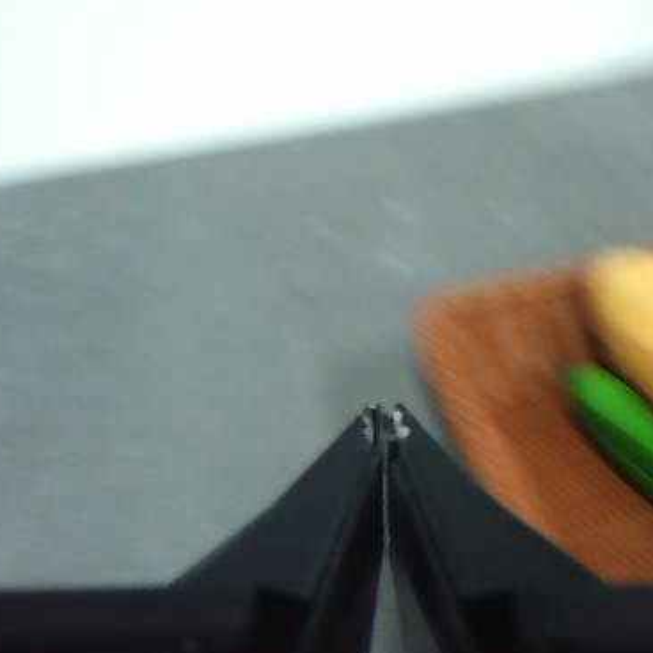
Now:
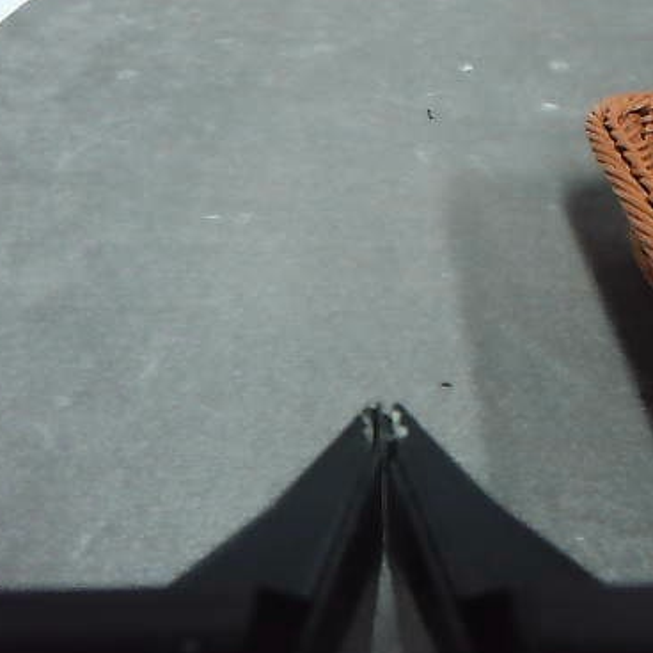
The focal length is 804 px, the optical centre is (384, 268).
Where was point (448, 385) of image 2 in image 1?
hidden
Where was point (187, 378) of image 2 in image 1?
hidden
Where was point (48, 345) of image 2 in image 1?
hidden
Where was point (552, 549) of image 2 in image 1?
on the gripper
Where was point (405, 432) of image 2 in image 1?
on the gripper
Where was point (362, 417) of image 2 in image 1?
on the gripper
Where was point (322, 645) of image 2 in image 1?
on the gripper
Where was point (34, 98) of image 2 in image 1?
out of view
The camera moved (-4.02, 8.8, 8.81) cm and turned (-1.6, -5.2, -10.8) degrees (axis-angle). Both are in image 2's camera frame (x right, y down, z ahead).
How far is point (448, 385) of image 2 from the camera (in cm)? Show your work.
Match in image 1: hidden, so can't triangulate
Estimated depth ≈ 30.2 cm
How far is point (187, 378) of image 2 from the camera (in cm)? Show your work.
Match in image 1: hidden, so can't triangulate
Estimated depth ≈ 30.4 cm
